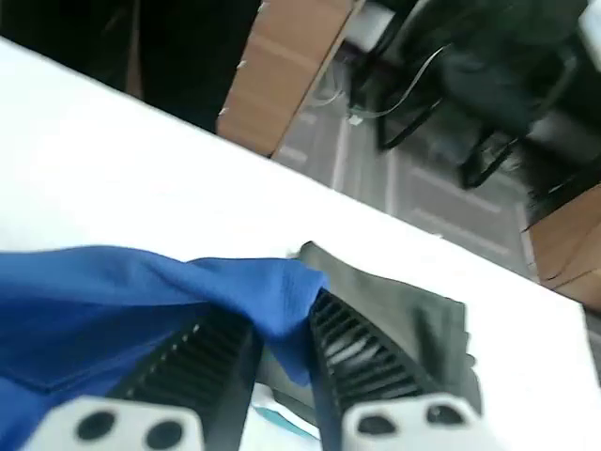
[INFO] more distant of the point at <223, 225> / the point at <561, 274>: The point at <561, 274>.
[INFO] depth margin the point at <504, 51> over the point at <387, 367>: 1.72 meters.
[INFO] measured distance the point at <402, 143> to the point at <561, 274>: 0.83 meters.
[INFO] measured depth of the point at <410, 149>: 1.90 meters.
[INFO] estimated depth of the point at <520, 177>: 2.16 meters.
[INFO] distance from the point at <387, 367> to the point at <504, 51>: 2.06 meters.
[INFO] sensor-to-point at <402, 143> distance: 1.90 meters.
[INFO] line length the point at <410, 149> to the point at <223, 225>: 1.64 meters.
